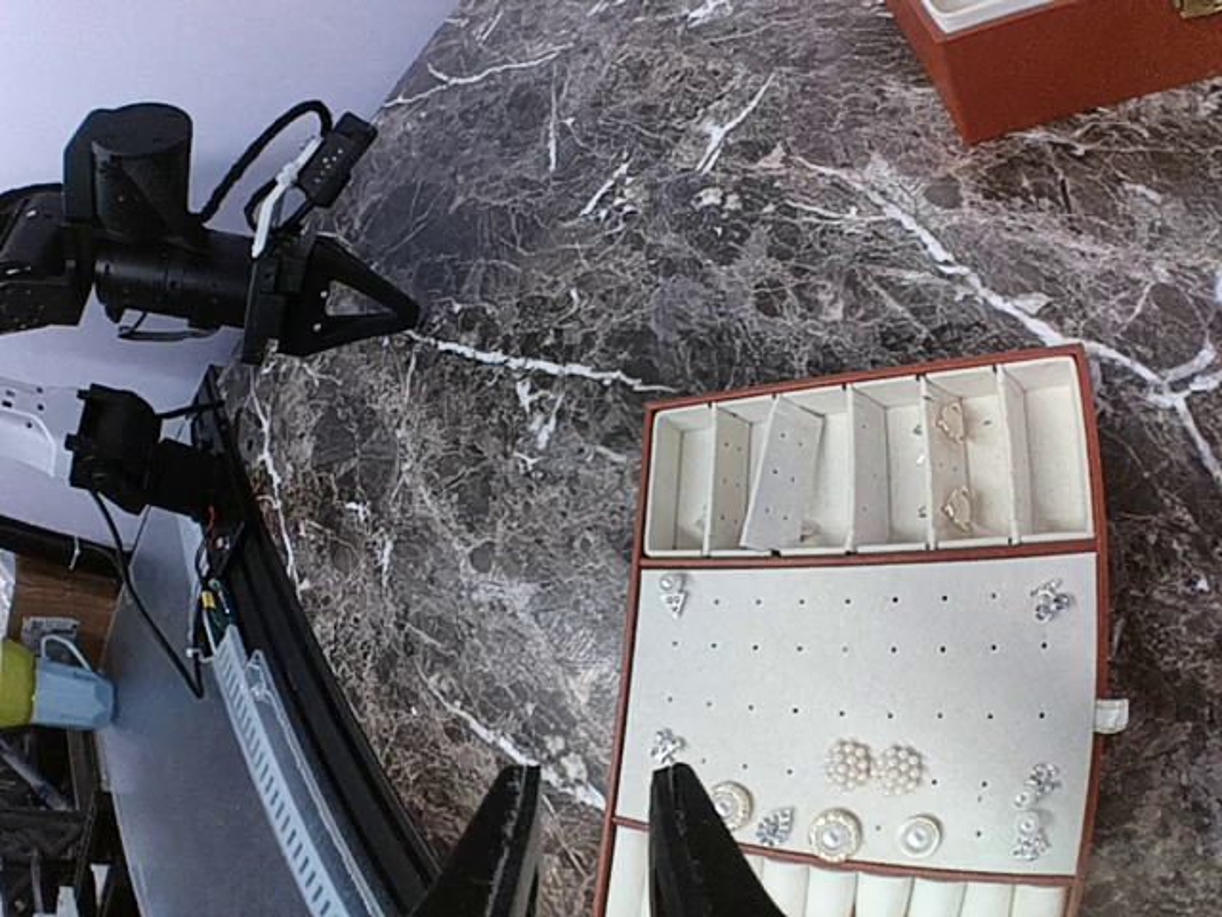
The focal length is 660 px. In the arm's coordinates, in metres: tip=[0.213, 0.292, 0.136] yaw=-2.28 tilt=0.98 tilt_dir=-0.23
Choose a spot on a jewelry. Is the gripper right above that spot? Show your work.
Jewelry: at (837, 830)
Where the gripper would land: (802, 746)
Gap right in the picture ≈ 0.012 m
Gap up in the picture ≈ -0.024 m
Picture right, in the arm's axes = (cos(yaw), sin(yaw)) = (cos(-2.28), sin(-2.28)) = (-0.651, -0.759)
Picture up, in the arm's axes = (-sin(yaw), cos(yaw)) = (0.759, -0.651)
Move = gap right × picture right + gap up × picture up = 0.012 × (-0.651, -0.759) + (-0.024) × (0.759, -0.651) = (-0.026, 0.007) m
Target = tip + move = (0.213, 0.292) + (-0.026, 0.007) = (0.187, 0.299) m
Distance to move = √((-0.026)² + 0.007²) = 0.027 m
Lined up (within 0.02 m)? 0.027 ≥ 0.02, so no
